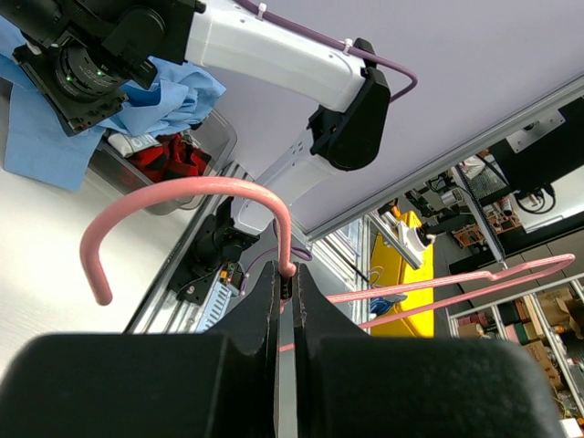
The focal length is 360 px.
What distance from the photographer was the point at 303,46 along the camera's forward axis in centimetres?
35.0

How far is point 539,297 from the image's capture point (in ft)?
11.19

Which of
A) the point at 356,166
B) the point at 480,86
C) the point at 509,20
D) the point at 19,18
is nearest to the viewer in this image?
the point at 19,18

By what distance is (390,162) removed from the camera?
83.2 centimetres

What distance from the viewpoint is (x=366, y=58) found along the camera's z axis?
399 mm

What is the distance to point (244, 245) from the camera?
600 millimetres

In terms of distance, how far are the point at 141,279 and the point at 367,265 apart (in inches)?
31.94

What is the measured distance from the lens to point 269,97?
776 millimetres

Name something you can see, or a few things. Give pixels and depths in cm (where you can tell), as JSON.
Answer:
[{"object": "pink hanger", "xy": [202, 186]}, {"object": "red-and-black plaid shirt", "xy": [172, 155], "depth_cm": 60.9}]

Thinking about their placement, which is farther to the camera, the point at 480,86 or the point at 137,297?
the point at 480,86

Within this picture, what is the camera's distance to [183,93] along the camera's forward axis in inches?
21.59

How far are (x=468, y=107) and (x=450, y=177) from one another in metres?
0.35

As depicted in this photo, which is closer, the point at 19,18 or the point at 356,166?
the point at 19,18

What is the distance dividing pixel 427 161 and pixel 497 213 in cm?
533.5

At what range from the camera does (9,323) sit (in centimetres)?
41.2

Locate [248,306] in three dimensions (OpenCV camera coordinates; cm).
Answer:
(-1.2, 2.2, 9.3)

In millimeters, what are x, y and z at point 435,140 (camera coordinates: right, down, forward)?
(314, -180, 781)

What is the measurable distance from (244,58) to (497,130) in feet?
2.00
